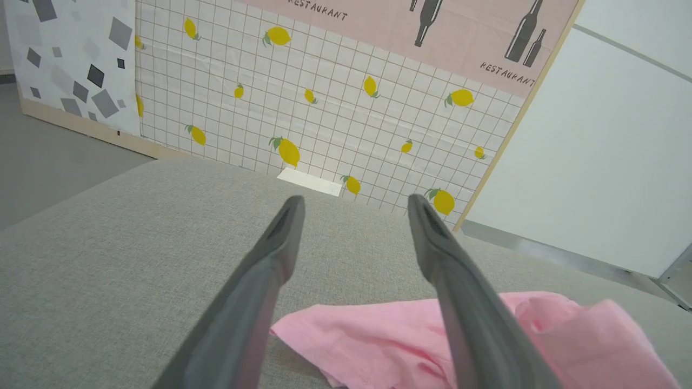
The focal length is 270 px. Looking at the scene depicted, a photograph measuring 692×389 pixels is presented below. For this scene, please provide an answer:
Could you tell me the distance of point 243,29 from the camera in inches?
31.01

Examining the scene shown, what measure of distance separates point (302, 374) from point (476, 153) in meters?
0.857

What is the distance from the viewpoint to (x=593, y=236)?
3.635ft

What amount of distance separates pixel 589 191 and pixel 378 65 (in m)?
1.000

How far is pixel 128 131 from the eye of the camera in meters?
0.990

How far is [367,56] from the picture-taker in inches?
30.93

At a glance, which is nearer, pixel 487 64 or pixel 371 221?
pixel 371 221

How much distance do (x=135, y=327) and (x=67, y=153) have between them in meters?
1.149

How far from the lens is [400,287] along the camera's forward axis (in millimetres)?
294

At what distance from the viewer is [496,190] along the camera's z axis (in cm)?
107.2

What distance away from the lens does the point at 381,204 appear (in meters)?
0.978

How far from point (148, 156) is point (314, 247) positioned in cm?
103.4

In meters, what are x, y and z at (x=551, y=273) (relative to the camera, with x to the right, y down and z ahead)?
(0.340, 0.150, 0.418)

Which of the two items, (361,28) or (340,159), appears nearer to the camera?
(361,28)

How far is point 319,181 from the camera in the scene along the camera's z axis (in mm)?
949

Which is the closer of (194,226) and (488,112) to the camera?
(194,226)

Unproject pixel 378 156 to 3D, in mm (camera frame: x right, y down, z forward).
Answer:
(119, -91, 913)

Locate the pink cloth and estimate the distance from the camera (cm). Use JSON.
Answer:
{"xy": [379, 334], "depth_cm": 19.6}
